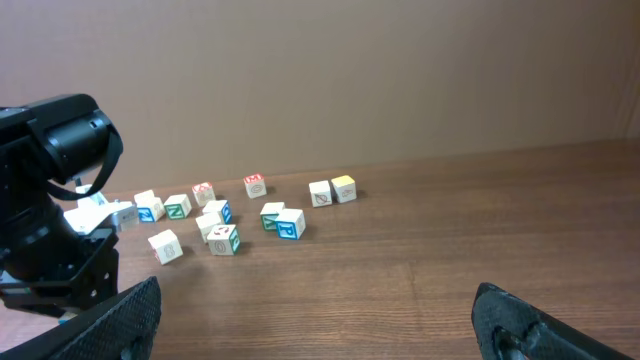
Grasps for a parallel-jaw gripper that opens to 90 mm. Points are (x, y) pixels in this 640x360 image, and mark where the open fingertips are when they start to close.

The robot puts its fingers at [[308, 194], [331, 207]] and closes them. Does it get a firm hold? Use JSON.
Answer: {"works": true}

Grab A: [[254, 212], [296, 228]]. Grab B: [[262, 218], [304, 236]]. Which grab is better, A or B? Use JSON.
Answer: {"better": "B", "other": "finger_hits_object"}

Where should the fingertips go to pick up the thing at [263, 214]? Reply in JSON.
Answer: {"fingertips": [[258, 231], [308, 220]]}

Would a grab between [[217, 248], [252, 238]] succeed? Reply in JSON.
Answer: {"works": false, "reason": "finger_hits_object"}

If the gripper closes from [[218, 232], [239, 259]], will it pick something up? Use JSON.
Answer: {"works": false, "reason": "blocked"}

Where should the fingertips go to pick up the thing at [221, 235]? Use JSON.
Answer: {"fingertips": [[209, 264], [239, 229]]}

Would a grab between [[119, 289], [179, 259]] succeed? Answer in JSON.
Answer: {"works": false, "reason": "misses"}

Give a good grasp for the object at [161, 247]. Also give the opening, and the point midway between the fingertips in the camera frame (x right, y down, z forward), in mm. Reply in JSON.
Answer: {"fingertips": [[146, 258], [189, 247]], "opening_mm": 56, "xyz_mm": [-201, 100, 437]}

